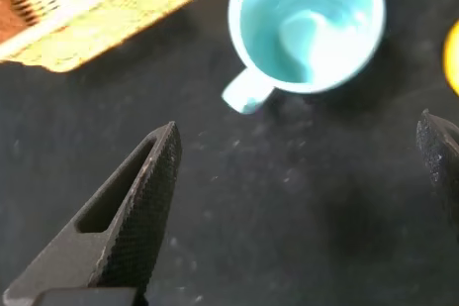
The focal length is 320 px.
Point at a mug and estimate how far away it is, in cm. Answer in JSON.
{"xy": [306, 6], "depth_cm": 24.9}
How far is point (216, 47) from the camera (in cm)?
27.0
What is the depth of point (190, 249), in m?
0.286
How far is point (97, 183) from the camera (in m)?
0.292
